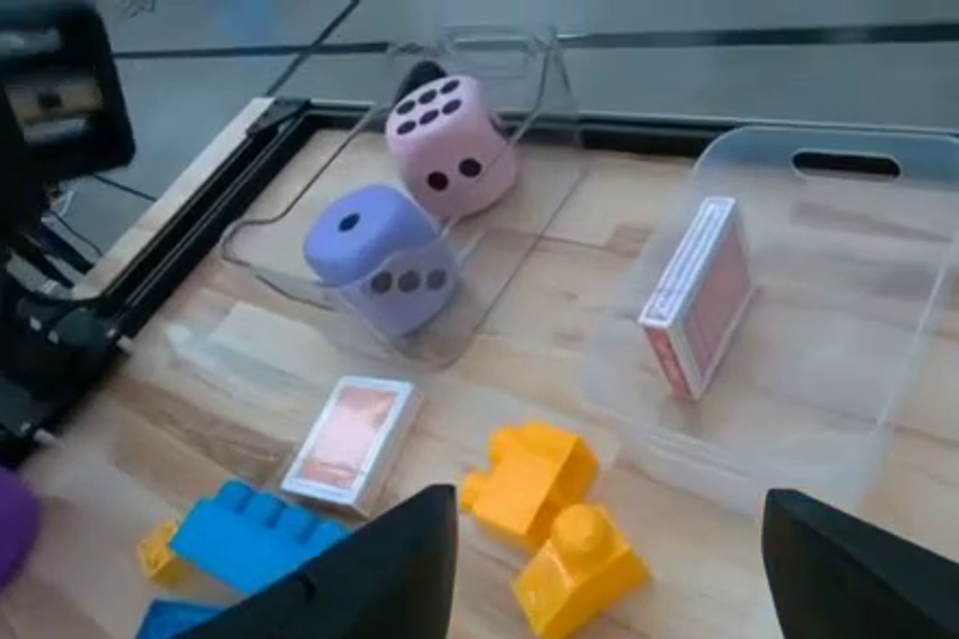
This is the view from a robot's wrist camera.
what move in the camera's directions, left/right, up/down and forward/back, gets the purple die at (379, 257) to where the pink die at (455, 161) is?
Right: 42 mm, up: 85 mm and forward: 66 mm.
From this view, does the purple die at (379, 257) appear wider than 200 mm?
No.
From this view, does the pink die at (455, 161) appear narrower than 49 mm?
No.
